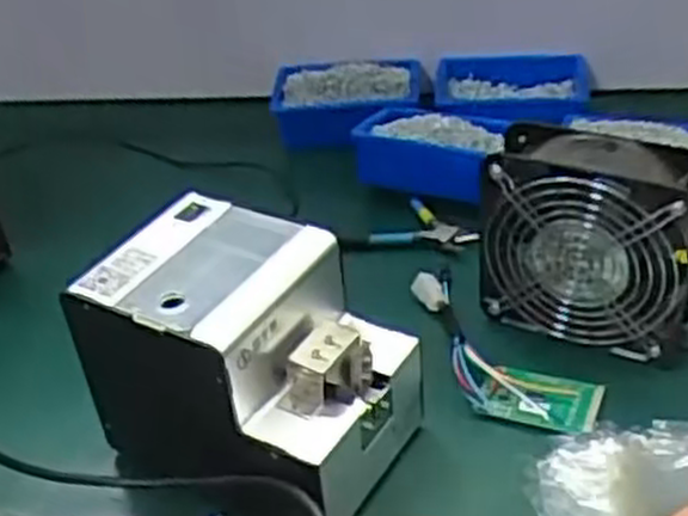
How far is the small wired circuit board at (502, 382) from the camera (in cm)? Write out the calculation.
Opposite edges: (410, 285), (596, 422)
Actual size ≈ 16.8 cm
Apparent size = √((596 − 410)² + (422 − 285)²) = 231 px
Focal length ≈ 960 px
Distance = focal length × actual size ÷ apparent size = 960 × 16.8 ÷ 231 = 69.8 cm
